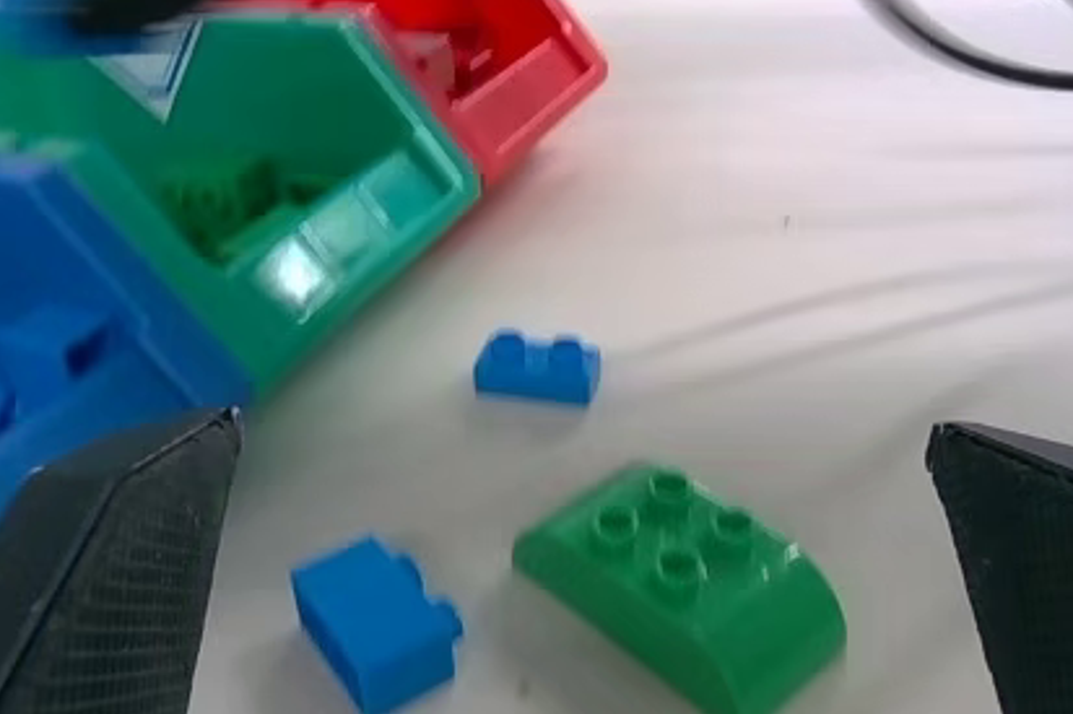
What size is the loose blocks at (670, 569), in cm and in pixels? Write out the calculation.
Physical size ~ 5.7 cm
Opposite edges: (576, 496), (812, 679)
Size in the image = sqrt((812 - 576)**2 + (679 - 496)**2) = 299 px
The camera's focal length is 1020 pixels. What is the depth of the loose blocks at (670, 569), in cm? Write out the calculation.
Distance from the camera = focal length * physical size / size in the image = 1020 * 5.7 / 299 = 19.4 cm
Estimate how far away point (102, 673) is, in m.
0.068
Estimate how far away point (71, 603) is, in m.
0.064
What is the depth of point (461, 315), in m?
0.304
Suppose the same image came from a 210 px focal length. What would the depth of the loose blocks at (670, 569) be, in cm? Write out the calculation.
Distance from the camera = focal length * physical size / size in the image = 210 * 5.7 / 299 = 4.0 cm
